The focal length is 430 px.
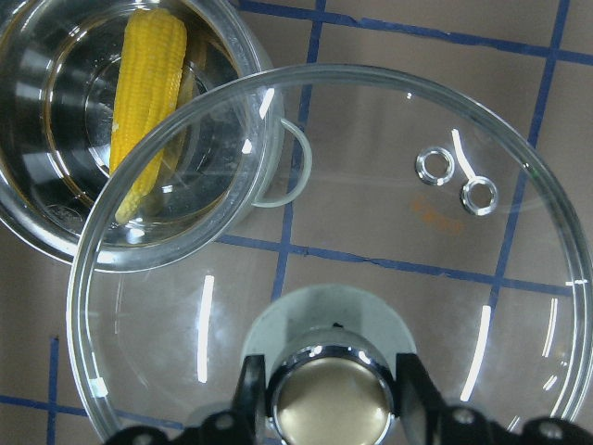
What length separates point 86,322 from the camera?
0.626 feet

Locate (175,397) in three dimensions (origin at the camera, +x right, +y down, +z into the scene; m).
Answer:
(-0.137, 0.193, 0.465)

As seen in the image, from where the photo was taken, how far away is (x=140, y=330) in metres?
0.451

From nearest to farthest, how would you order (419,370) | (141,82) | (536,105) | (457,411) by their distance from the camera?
(457,411) < (419,370) < (141,82) < (536,105)

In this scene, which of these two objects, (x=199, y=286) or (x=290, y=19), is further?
(x=199, y=286)

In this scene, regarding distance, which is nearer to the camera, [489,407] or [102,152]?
[102,152]

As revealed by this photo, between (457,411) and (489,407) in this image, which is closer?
(457,411)

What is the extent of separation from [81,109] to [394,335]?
14.65 inches

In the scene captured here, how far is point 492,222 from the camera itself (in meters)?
0.453

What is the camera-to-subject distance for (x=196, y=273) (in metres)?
0.450

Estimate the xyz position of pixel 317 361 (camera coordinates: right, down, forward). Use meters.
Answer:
(0.005, 0.045, 0.136)

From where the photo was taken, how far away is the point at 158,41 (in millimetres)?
341

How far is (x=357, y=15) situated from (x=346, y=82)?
0.852 feet

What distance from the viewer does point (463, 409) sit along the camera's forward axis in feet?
0.360

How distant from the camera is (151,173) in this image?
32.7 cm

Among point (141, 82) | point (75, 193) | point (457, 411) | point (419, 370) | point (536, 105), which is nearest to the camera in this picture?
point (457, 411)

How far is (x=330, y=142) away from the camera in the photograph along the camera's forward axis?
17.34 inches

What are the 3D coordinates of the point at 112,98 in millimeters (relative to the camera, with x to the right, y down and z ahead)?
(-180, -115, 406)

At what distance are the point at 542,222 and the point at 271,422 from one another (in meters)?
0.415

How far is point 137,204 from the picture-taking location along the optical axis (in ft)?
1.084

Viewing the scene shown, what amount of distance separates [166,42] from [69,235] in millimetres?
176

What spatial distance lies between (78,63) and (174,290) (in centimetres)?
23.5

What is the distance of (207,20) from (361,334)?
0.850ft
